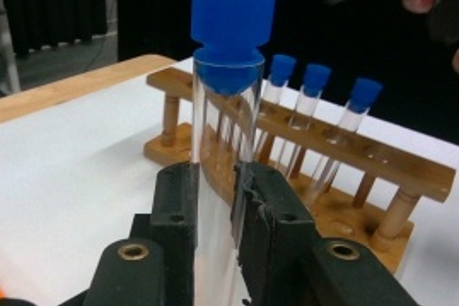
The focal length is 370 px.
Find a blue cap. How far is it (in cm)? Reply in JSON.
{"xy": [232, 28], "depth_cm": 5.6}
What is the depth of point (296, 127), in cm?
27.4
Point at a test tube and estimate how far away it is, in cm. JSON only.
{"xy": [220, 233], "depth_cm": 8.2}
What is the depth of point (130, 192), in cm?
33.0
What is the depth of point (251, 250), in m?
0.09
